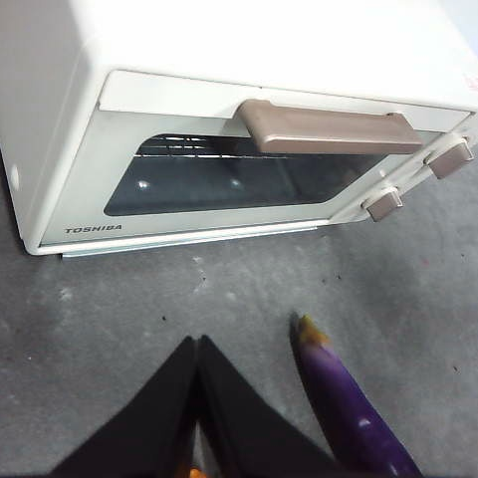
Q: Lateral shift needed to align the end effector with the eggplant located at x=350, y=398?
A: 0.121 m to the right or so.
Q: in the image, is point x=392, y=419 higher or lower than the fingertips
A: Point x=392, y=419 is lower in the image.
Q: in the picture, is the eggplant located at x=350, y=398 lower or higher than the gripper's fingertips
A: The eggplant located at x=350, y=398 is lower in the picture.
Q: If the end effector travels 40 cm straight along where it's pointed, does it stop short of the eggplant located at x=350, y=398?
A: No
